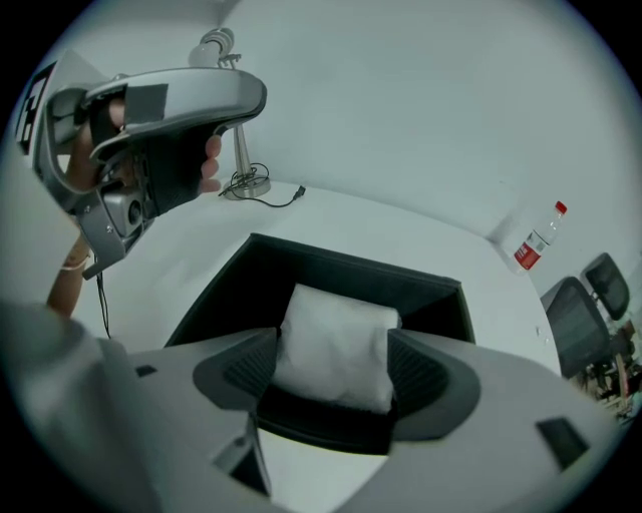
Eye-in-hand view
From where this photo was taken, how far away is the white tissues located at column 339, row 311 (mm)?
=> About 102 millimeters
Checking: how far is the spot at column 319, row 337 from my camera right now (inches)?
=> About 3.8 inches
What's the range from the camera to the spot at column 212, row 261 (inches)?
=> About 9.3 inches
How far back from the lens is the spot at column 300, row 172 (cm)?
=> About 46.8 centimeters
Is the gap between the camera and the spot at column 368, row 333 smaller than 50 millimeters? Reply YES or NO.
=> NO
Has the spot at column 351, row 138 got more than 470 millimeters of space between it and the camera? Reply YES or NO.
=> NO
